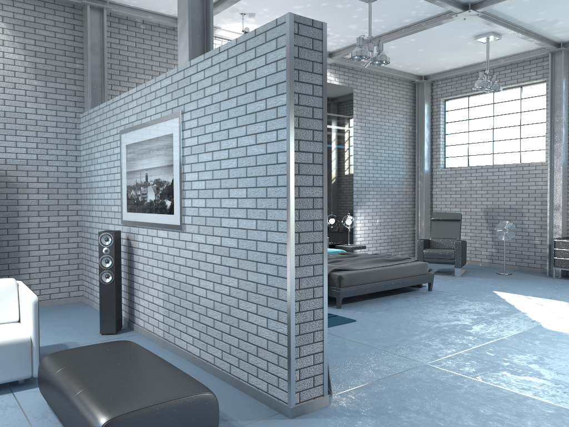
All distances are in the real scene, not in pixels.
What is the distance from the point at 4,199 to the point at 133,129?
88.7 inches

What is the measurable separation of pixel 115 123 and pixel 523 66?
7523 millimetres

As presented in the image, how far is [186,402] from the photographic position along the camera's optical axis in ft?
8.49

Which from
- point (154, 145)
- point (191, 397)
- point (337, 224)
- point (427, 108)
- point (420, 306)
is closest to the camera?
point (191, 397)

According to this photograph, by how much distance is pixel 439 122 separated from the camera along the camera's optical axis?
418 inches

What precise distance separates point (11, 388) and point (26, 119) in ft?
12.4

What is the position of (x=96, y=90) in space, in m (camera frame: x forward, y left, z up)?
(6.47, 2.47, 1.62)

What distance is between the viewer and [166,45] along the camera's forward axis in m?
7.28

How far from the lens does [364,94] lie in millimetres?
9878

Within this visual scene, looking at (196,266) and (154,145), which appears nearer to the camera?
(196,266)

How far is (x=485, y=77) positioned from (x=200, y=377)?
6.72m

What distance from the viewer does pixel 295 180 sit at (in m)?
3.05

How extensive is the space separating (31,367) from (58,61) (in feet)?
14.1

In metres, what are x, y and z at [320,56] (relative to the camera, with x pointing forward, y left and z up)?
(3.16, -0.23, 1.01)

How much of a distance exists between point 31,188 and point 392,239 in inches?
276

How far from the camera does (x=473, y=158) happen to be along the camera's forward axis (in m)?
10.2

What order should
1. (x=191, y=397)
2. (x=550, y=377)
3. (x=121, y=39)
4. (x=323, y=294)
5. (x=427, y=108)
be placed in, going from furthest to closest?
(x=427, y=108) → (x=121, y=39) → (x=550, y=377) → (x=323, y=294) → (x=191, y=397)

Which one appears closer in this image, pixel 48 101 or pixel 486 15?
pixel 48 101

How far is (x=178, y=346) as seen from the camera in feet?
14.2

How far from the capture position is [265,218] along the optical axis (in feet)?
10.6

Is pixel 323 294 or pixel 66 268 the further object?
pixel 66 268

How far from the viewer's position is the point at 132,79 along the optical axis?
6983 mm

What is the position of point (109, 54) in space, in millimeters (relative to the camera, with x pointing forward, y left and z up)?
(6782, 2405, 2183)
